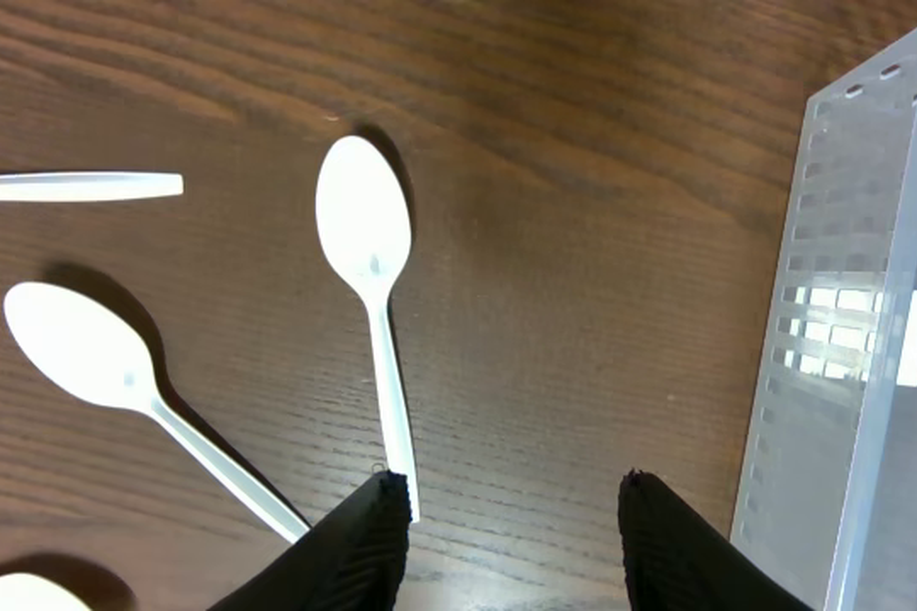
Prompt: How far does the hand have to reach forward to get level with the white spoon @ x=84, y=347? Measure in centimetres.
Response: About 12.2 cm.

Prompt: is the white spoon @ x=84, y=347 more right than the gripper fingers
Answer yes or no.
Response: No

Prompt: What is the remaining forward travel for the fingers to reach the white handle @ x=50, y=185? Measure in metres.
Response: That'd be 0.153 m.

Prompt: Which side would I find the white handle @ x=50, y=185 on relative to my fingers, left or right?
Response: Left for the white handle @ x=50, y=185.

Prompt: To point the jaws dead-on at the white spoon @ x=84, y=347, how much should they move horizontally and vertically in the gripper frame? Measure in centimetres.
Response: Move the gripper 17.4 cm to the left and 4.1 cm down.

